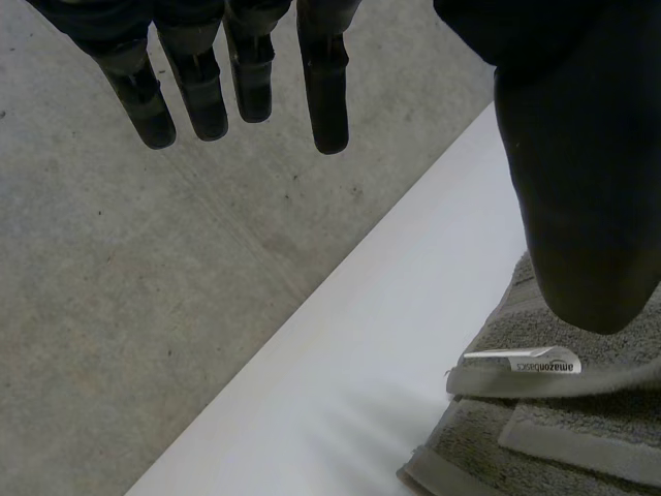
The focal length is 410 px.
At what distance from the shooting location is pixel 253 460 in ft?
1.367

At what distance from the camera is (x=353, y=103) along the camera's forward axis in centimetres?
76.6

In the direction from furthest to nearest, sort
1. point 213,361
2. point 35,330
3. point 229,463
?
point 213,361 → point 35,330 → point 229,463

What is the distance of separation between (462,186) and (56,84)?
61.8 centimetres

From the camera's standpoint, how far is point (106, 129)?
0.585 metres

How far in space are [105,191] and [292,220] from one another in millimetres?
288

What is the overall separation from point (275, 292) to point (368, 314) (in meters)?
0.218

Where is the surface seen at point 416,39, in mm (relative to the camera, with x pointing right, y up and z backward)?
(177, 440, -837)

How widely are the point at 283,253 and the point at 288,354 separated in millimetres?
189

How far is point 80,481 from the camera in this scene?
1.815 ft

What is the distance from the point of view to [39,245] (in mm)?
544

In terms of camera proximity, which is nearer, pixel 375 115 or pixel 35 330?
pixel 35 330

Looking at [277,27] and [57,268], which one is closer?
[57,268]

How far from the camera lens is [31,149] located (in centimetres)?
54.5

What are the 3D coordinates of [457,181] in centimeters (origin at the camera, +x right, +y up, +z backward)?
(21.2, 11.9, -68.5)

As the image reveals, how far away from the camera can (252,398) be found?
21.12 inches

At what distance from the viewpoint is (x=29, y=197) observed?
54.2cm
